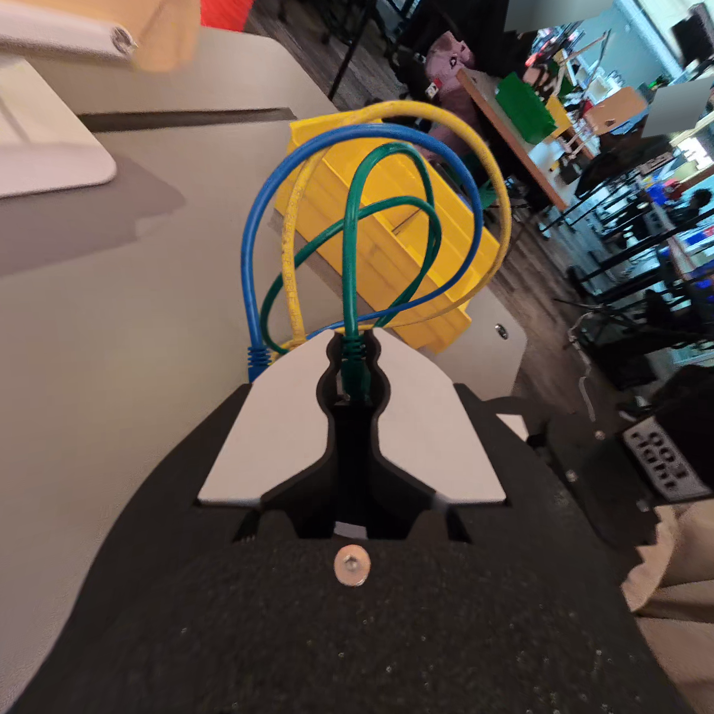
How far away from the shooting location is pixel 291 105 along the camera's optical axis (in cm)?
50.1

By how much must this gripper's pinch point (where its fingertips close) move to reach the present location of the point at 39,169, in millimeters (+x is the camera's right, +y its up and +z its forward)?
(-265, 148, 109)

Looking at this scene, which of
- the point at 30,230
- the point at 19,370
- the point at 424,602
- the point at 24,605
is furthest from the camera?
the point at 30,230

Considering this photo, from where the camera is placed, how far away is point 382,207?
163 mm

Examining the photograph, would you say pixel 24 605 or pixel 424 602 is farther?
pixel 24 605

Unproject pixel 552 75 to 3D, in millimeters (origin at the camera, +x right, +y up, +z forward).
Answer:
(1214, 1751, 1864)

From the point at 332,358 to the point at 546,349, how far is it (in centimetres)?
257.7

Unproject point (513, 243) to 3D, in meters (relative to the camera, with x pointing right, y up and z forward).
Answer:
(1.437, 1.046, 2.759)

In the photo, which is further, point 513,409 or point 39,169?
point 39,169

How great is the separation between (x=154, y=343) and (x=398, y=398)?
0.797 feet

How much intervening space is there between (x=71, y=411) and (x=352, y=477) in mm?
207

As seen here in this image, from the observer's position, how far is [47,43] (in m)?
0.16

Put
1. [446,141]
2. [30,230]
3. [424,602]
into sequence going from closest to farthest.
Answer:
[424,602] < [30,230] < [446,141]

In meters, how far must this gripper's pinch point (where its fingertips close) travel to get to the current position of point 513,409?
0.12

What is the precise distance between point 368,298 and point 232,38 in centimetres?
49.7

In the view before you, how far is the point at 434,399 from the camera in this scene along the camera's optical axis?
88mm

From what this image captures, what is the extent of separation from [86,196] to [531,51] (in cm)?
230.2

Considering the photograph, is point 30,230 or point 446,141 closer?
point 30,230

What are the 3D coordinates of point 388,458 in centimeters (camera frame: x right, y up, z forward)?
(0.7, -2.4, 7.1)

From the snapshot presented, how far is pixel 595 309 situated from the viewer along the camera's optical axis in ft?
9.09

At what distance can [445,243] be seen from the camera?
491 mm

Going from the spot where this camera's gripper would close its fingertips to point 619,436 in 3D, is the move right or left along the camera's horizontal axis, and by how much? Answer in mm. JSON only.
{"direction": "right", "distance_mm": 166}

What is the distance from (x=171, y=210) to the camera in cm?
30.7

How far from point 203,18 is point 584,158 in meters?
2.40

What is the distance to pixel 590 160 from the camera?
2075mm

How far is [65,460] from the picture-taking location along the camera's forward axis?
0.19 meters

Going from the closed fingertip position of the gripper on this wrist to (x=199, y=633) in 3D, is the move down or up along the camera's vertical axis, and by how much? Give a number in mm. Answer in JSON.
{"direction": "down", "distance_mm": 49}
